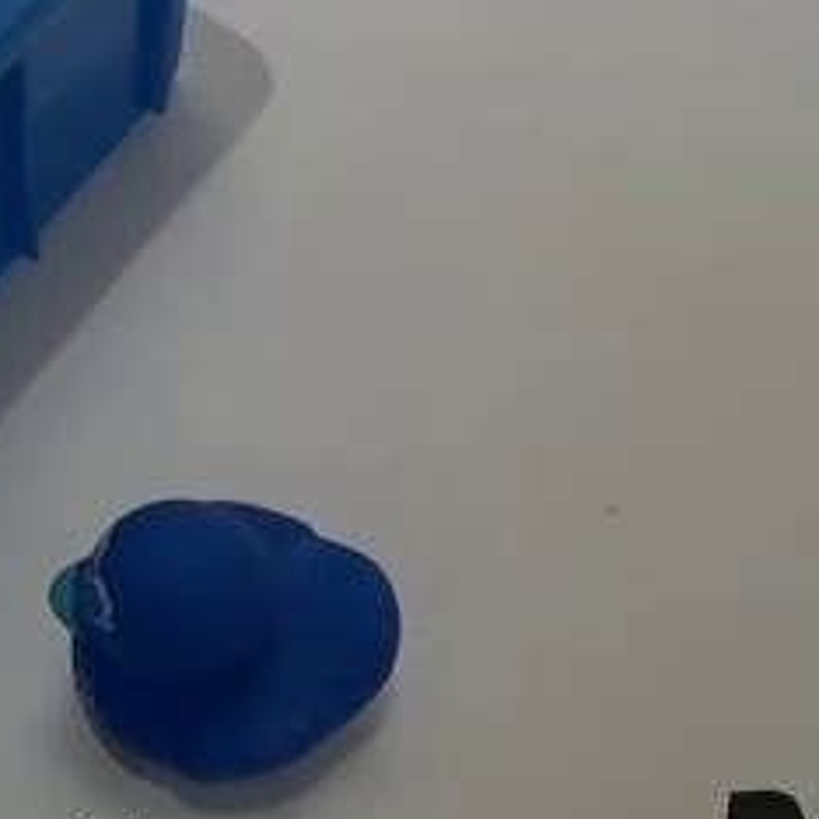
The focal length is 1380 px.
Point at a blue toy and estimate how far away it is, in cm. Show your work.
Location: (232, 638)
Endpoints: (79, 683), (388, 580)
Apparent size = sqrt((388 - 79)^2 + (683 - 580)^2) = 326 px
Physical size: about 5.1 cm
Depth = focal length * physical size / apparent size = 1380 * 5.1 / 326 = 21.6 cm
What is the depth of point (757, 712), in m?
0.248
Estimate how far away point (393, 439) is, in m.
0.260
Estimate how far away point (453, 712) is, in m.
0.236
